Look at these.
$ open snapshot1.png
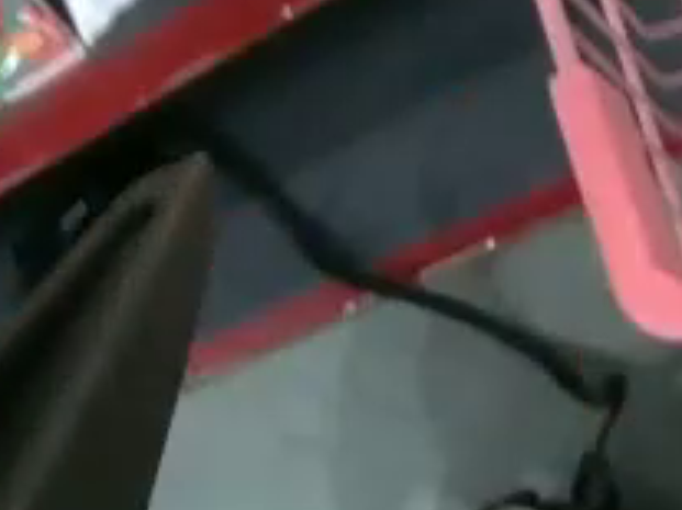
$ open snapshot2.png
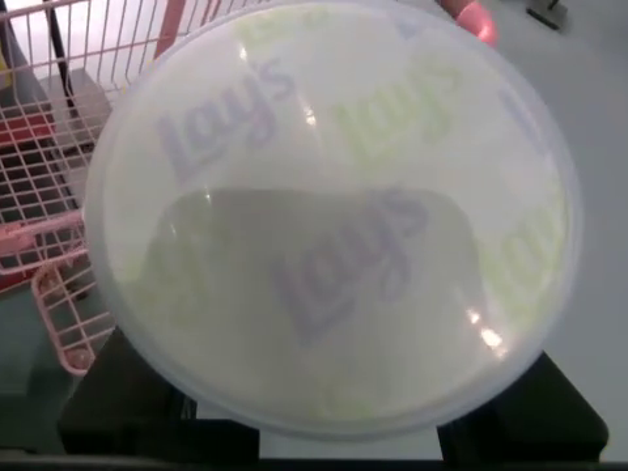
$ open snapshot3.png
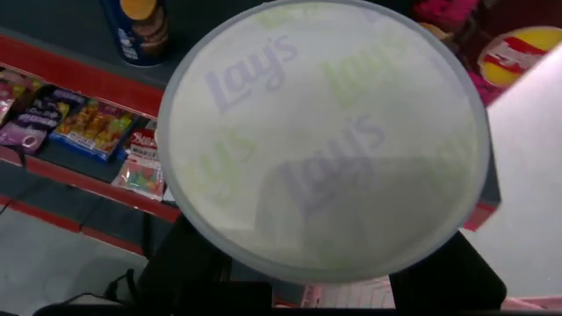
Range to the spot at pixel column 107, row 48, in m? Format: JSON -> {"estimate_m": 0.348}
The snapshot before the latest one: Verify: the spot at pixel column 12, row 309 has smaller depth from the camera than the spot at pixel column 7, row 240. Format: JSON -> {"estimate": false}
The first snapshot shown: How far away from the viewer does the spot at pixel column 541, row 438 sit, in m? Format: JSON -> {"estimate_m": 1.043}
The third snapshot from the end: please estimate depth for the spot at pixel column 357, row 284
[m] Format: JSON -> {"estimate_m": 1.088}
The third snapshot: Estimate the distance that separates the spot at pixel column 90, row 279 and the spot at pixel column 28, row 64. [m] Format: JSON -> {"estimate_m": 0.941}
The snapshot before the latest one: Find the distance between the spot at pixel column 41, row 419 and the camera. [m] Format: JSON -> {"estimate_m": 0.896}
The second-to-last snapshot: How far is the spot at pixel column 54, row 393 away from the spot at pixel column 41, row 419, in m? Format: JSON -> {"estimate_m": 0.058}
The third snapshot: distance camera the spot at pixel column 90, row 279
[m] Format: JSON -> {"estimate_m": 1.027}
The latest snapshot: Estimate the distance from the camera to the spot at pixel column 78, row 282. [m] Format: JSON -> {"estimate_m": 1.023}
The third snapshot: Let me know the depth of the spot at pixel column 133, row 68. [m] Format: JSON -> {"estimate_m": 0.336}
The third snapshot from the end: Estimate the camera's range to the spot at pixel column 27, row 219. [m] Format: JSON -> {"estimate_m": 1.304}
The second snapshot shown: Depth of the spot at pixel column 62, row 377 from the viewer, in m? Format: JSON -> {"estimate_m": 0.939}
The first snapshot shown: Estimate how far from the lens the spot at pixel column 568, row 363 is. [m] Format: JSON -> {"estimate_m": 1.024}
